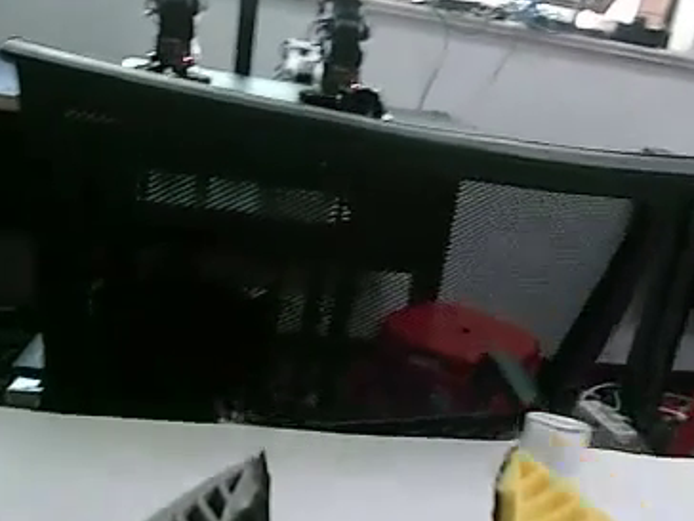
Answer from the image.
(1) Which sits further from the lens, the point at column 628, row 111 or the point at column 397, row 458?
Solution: The point at column 628, row 111.
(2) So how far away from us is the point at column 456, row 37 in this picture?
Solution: ~227.5 cm.
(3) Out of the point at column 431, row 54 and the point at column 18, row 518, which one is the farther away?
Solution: The point at column 431, row 54.
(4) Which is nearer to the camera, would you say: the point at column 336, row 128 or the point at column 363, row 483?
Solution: The point at column 363, row 483.
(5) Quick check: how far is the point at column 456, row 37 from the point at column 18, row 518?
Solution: ~204.6 cm.
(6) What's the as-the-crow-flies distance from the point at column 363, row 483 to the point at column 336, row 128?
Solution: ~26.1 cm.
